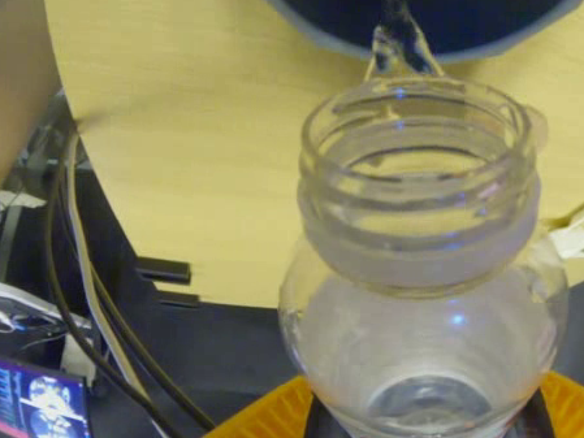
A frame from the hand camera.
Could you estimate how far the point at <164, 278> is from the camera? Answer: 55.9 centimetres.
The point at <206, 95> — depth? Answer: 28.4 centimetres.
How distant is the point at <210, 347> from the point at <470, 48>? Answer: 84.7 centimetres.
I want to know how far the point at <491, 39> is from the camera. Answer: 10.0 centimetres.
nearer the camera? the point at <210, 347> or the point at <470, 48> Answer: The point at <470, 48>.
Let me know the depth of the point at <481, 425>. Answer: 8.3 centimetres.
